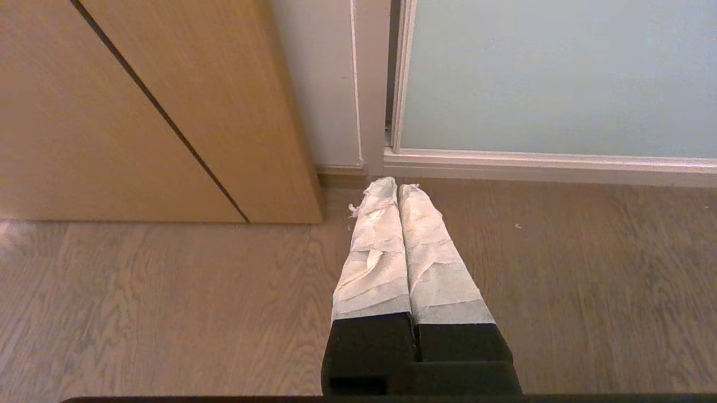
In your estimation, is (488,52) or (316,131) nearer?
(488,52)

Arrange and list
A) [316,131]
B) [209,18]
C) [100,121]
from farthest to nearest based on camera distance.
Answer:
1. [316,131]
2. [100,121]
3. [209,18]

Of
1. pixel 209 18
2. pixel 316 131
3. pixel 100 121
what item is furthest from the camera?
pixel 316 131

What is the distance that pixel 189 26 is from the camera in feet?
1.035

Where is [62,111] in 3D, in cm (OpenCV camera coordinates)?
(-34.8, -11.3, 42.0)

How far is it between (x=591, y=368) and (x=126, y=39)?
2.711 feet

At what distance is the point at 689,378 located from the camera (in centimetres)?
63.0

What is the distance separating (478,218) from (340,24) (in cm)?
48.9

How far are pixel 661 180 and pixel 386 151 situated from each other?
1.948ft

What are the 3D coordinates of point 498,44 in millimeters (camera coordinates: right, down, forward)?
(190, -223, 494)

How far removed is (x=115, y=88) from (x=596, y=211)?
866 millimetres

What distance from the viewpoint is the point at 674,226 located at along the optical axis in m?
0.749

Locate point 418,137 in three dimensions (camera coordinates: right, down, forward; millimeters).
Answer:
(113, -136, 705)

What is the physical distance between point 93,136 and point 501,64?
0.568 metres

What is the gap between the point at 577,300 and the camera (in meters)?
0.691

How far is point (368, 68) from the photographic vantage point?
1.709 feet

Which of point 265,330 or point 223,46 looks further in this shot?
point 265,330

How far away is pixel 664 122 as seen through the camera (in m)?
0.627

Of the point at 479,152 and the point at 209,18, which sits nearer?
the point at 209,18

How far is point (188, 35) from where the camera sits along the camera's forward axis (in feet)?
1.063

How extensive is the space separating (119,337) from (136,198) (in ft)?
0.893

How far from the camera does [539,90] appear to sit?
57.1cm

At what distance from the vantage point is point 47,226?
0.775 metres
